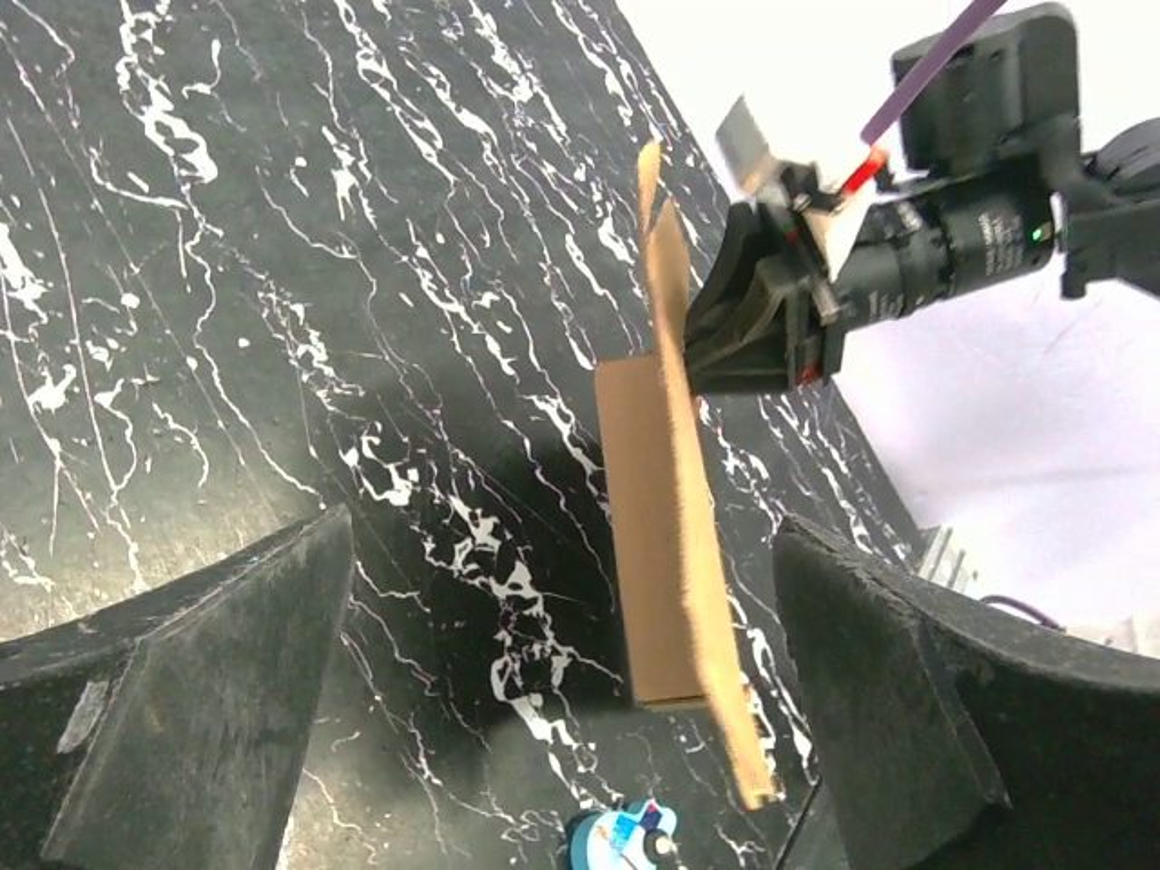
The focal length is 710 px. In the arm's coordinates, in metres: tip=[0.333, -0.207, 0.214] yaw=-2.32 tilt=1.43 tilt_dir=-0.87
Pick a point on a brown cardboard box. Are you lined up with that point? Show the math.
Brown cardboard box: pixel (638, 403)
Where the gripper would land if lowered vertically: (233, 673)
Offset right in the image ≈ 0.131 m
Offset up in the image ≈ 0.133 m
Image right, in the arm's axes = (cos(yaw), sin(yaw)) = (cos(-2.32), sin(-2.32)) = (-0.681, -0.732)
Image up, in the arm's axes = (-sin(yaw), cos(yaw)) = (0.732, -0.681)
Move = offset right × image right + offset up × image up = 0.131 × (-0.681, -0.732) + 0.133 × (0.732, -0.681) = (0.008, -0.186) m
Goal = tip + move = (0.333, -0.207) + (0.008, -0.186) = (0.341, -0.393) m
Distance to move = √(0.008² + (-0.186)²) = 0.186 m
Lined up (within 0.02 m)? 0.186 ≥ 0.02, so no
